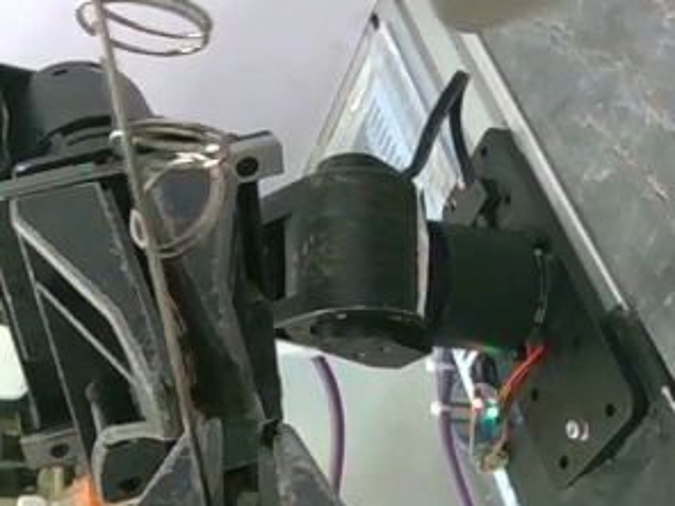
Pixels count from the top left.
Operator: Is the point at (359, 327) more distant from the camera than 300 mm?
Options: No | Yes
Robot: Yes
Operator: Using depth, how far is the point at (26, 119) from the point at (532, 456)?
Options: 304 mm | 150 mm
Robot: 304 mm
Operator: Ranking the point at (26, 119) and the point at (532, 456) by distance from the camera, which comes out farther?
Options: the point at (26, 119) | the point at (532, 456)
Robot: the point at (532, 456)
Operator: Between the point at (140, 336) and the point at (564, 349), what's closest to the camera?
Options: the point at (564, 349) | the point at (140, 336)
Robot: the point at (140, 336)
Operator: delta depth the point at (461, 140) vs the point at (637, 459)?
Options: 168 mm | 362 mm
Robot: 168 mm
